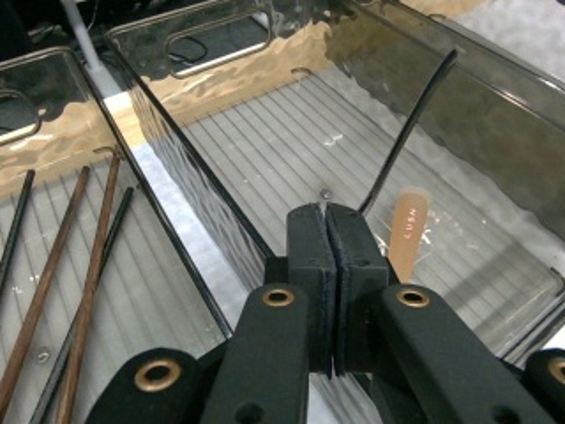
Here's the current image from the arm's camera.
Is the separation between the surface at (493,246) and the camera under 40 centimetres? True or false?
true
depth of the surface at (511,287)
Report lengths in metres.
0.21 metres
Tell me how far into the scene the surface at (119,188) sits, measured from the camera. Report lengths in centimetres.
25 centimetres
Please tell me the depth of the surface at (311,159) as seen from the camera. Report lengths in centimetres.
27 centimetres
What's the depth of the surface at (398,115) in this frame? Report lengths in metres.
0.27 metres
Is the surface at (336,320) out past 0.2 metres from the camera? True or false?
false
